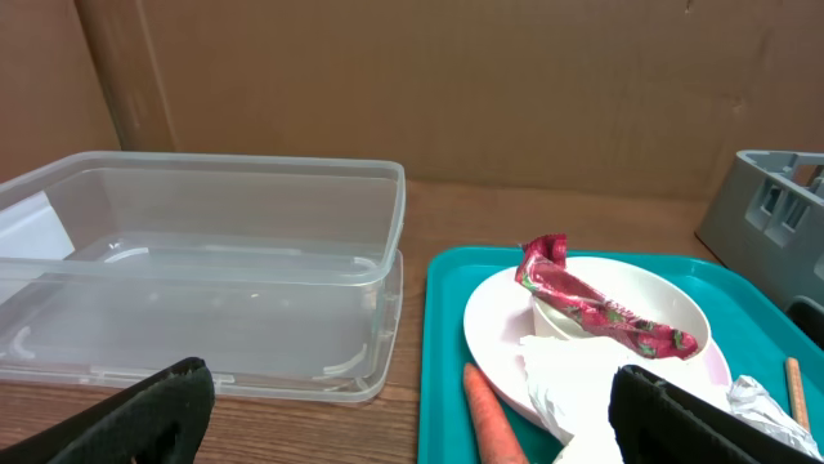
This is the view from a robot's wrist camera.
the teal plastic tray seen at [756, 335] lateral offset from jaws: Right: 28.8 cm.
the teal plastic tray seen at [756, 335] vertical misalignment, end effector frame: Down: 15.8 cm.
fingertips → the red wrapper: 24.9 cm.
